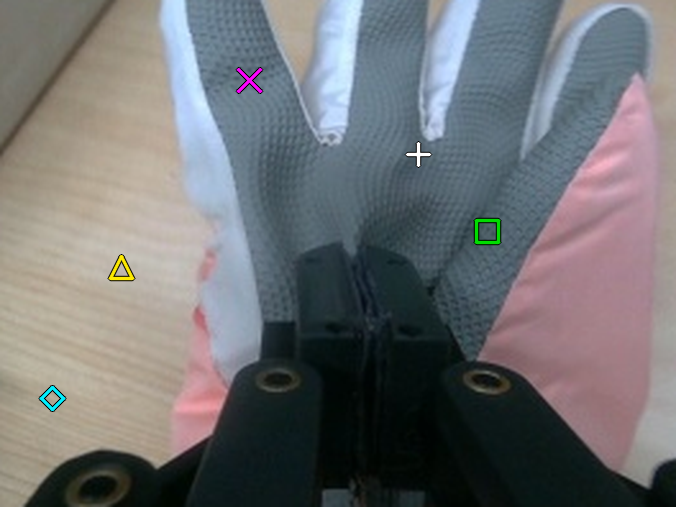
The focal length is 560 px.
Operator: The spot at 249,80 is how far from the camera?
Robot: about 5.0 inches
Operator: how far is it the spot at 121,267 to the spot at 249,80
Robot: about 4.6 inches
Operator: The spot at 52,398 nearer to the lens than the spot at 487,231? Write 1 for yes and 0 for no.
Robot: 0
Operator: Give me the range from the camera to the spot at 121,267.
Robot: about 8.4 inches
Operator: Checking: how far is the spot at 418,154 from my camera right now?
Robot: about 5.6 inches
